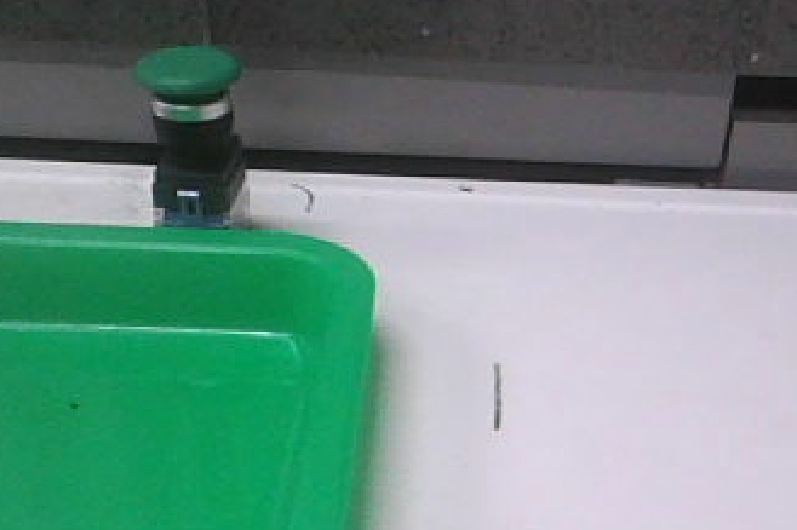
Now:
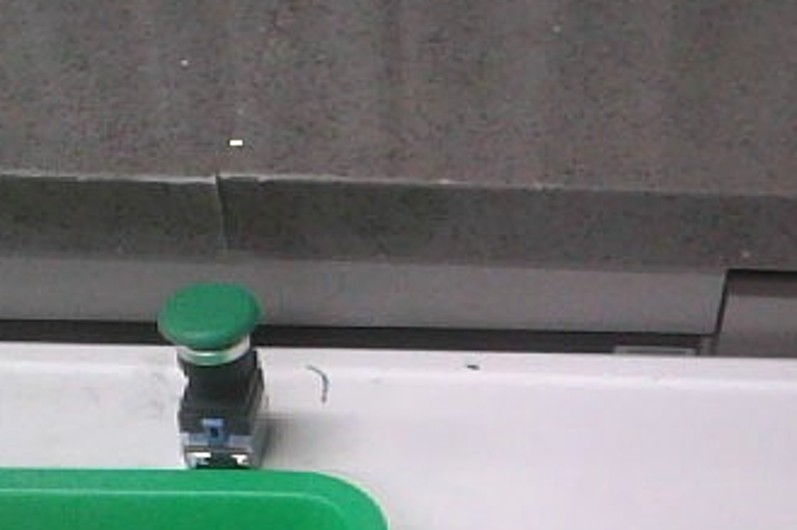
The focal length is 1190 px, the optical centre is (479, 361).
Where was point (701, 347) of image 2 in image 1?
[705, 181]
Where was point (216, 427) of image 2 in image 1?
[193, 199]
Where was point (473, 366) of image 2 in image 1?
[468, 189]
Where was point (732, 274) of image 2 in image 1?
[740, 90]
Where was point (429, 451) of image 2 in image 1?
[420, 251]
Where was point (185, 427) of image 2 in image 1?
[159, 202]
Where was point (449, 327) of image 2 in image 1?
[442, 154]
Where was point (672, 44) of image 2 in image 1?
out of view
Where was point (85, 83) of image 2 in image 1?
out of view
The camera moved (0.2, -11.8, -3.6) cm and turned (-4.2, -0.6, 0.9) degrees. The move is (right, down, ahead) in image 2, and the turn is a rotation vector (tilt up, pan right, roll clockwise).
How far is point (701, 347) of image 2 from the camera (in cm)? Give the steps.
In image 1: (705, 181)
Lens distortion: small
Without the rotation = (705, 181) rotated by (4.2, 0.6, -0.9) degrees = (718, 86)
Shift in y = 86 - 347 = -261 px
Pixels from centre = 86 - 361 = -275 px
Depth = (focal length * move down - pixels from centre * move ahead) / shift = (1190 * (-11.8) - (-275) * (-3.6)) / (-261) = (-14042 - 990) / (-261) = -15032 / (-261) = 57.6 cm
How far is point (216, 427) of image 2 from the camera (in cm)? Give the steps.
In image 1: (193, 199)
Lens distortion: small
Without the rotation = (193, 199) rotated by (4.2, 0.6, -0.9) degrees = (199, 114)
Shift in y = 114 - 427 = -313 px
Pixels from centre = 114 - 361 = -247 px
Depth = (focal length * move down - pixels from centre * move ahead) / shift = (1190 * (-11.8) - (-247) * (-3.6)) / (-313) = (-14042 - 889.2) / (-313) = -14931.2 / (-313) = 47.7 cm
